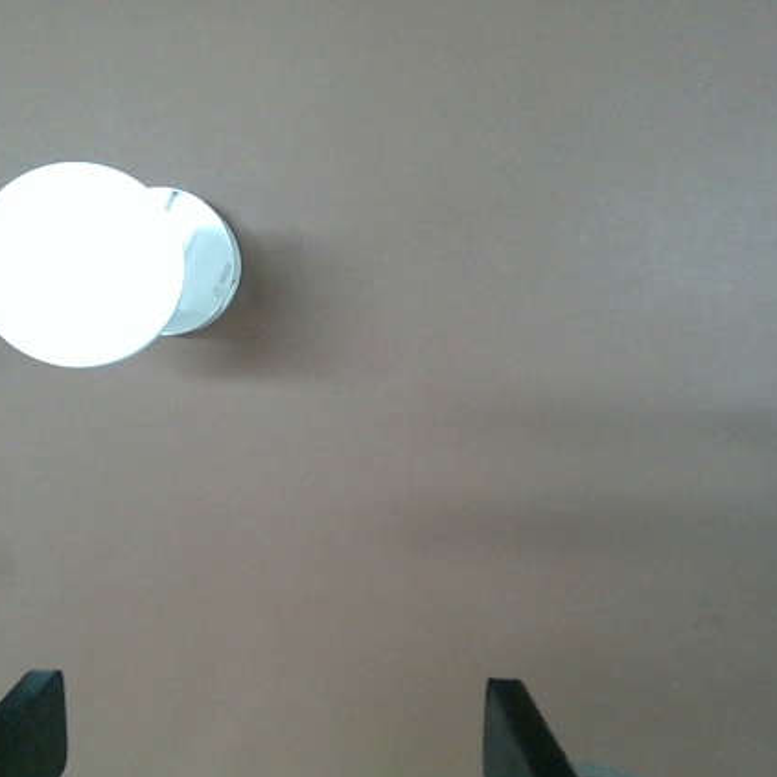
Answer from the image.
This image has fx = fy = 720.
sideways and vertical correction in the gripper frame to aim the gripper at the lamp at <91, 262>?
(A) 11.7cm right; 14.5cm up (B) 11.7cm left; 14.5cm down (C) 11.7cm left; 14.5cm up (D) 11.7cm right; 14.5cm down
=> C
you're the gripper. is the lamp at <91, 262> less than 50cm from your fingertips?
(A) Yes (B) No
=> A
